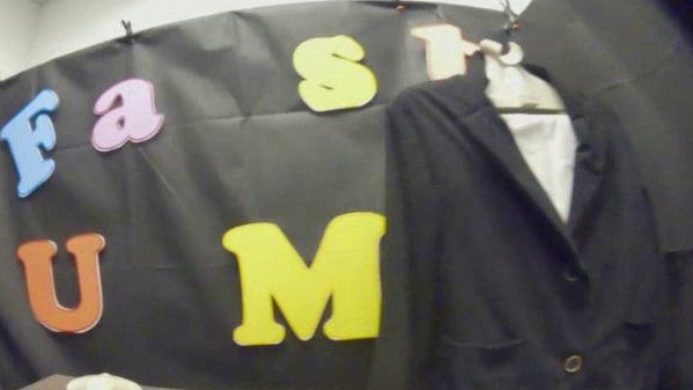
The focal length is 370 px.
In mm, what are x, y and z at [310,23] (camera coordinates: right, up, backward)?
(-45, 513, -879)

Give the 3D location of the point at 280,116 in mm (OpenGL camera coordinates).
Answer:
(-138, 206, -829)

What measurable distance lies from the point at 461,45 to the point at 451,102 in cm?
59.4

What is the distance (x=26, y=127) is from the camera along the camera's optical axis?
30.22 inches

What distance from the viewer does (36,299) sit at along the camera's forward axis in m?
0.700

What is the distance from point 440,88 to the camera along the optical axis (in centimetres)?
47.3

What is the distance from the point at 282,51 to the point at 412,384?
2.744 ft

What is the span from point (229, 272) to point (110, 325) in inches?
13.93

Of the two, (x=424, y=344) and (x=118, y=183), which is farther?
(x=118, y=183)

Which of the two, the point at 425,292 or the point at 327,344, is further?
the point at 327,344

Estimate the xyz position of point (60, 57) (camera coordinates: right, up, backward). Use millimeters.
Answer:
(-794, 552, -829)

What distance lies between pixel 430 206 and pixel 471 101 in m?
0.168

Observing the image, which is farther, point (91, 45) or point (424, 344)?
point (91, 45)

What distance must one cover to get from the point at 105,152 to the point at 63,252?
327mm

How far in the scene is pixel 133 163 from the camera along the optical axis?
0.782 m

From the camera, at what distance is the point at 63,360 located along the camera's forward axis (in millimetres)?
678

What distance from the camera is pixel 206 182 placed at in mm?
789

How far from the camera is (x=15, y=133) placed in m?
0.761

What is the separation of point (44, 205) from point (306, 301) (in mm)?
741

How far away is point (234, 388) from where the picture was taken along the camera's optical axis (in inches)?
28.41

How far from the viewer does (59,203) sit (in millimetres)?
750
